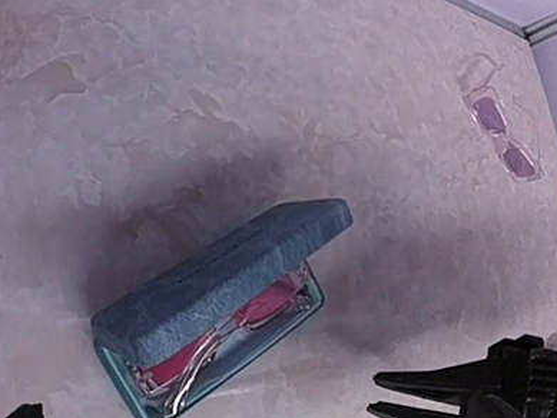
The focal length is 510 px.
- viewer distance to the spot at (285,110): 411 millimetres
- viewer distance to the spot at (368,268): 427 millimetres
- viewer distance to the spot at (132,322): 230 millimetres
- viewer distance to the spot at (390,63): 516 millimetres
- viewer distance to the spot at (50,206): 285 millimetres
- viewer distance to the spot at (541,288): 615 millimetres
